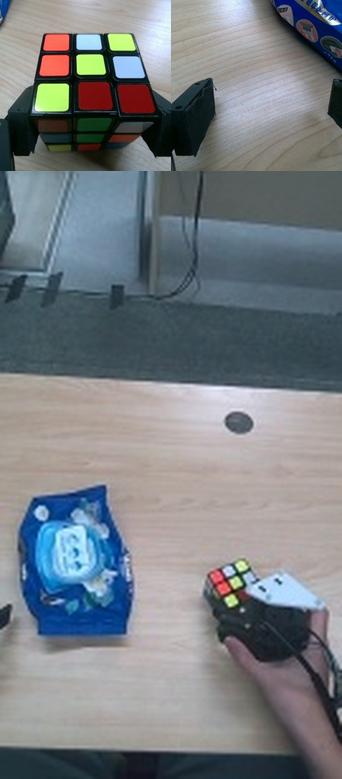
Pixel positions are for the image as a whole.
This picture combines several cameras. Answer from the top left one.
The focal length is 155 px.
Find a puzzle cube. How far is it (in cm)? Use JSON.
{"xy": [91, 71], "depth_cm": 7.3}
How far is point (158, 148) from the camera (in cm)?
6.9
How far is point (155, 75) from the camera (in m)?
0.149
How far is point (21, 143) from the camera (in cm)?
6.8
